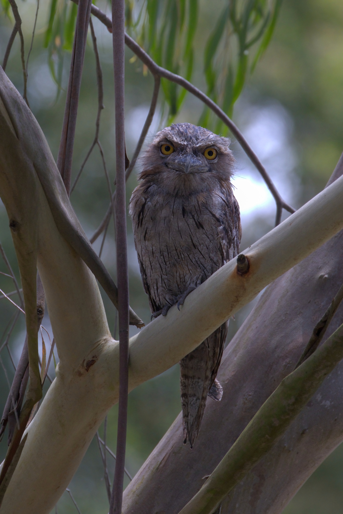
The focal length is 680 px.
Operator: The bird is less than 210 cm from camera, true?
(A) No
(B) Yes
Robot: B
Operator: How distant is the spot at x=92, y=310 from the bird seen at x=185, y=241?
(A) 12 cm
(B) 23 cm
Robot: B
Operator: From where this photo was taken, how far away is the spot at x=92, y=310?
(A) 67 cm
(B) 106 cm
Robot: A
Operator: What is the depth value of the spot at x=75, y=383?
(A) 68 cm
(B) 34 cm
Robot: A
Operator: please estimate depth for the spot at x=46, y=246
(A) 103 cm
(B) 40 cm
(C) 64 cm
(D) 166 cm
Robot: C
